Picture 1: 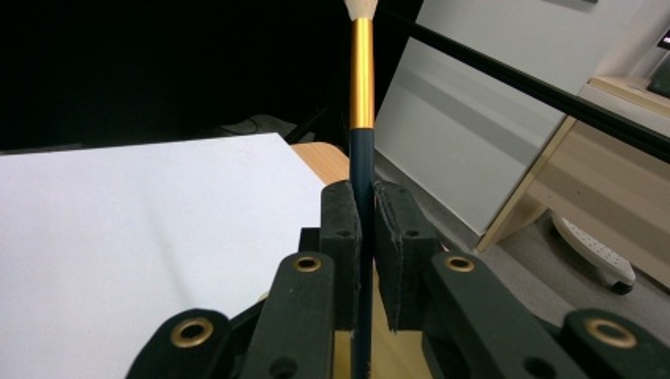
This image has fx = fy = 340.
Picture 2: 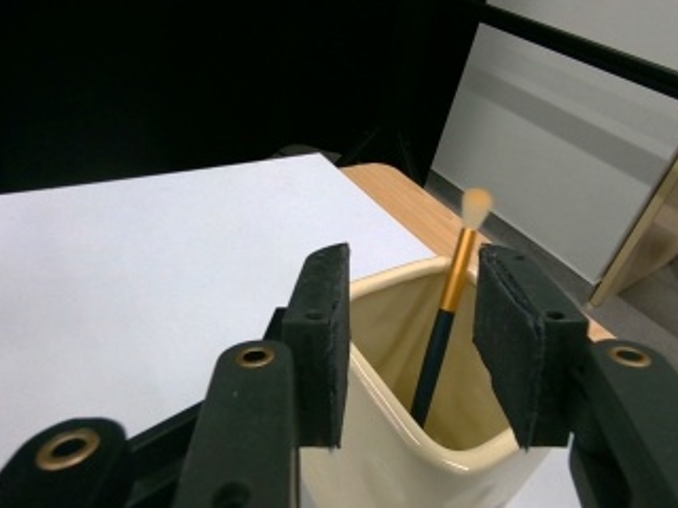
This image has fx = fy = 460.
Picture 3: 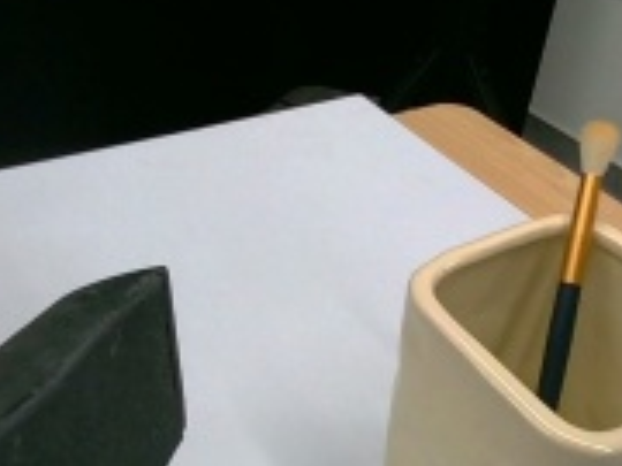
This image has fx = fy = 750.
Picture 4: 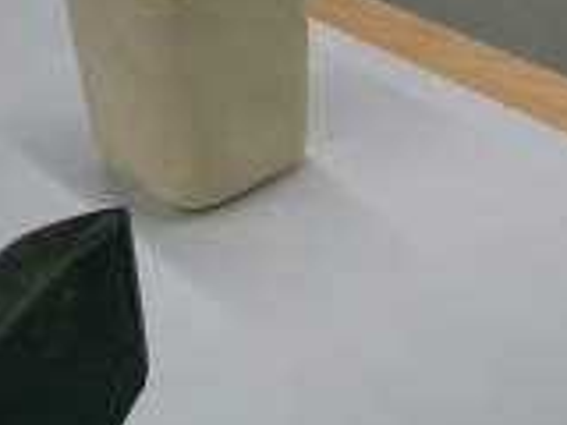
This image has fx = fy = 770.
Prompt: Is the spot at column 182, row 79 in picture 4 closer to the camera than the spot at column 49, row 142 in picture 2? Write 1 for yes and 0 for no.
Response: 1

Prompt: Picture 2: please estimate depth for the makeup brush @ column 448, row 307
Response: 7.4 inches

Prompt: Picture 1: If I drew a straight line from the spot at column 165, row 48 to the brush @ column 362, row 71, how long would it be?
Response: 40.8 inches

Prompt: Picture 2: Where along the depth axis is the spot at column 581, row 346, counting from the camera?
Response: 2.8 inches

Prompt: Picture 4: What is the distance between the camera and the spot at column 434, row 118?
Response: 16.4 inches

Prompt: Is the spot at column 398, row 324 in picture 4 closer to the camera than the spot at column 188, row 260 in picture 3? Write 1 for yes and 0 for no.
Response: 1

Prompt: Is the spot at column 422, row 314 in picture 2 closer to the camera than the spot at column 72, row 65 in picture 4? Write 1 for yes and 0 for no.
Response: 1

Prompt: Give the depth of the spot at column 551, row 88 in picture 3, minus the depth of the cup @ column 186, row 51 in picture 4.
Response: 55.7 inches

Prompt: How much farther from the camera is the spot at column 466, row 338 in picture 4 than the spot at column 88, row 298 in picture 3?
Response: 8.2 inches

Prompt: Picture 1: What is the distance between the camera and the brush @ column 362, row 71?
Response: 3.6 inches

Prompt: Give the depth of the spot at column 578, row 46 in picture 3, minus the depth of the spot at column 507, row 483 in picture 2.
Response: 57.4 inches

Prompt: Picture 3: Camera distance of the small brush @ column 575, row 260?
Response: 8.9 inches

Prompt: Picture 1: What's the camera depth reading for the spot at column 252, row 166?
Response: 15.7 inches

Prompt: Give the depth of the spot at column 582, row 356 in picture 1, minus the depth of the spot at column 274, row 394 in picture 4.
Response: -8.8 inches

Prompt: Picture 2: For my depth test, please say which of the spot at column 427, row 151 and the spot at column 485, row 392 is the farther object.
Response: The spot at column 427, row 151

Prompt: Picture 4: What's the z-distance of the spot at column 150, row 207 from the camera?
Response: 14.2 inches

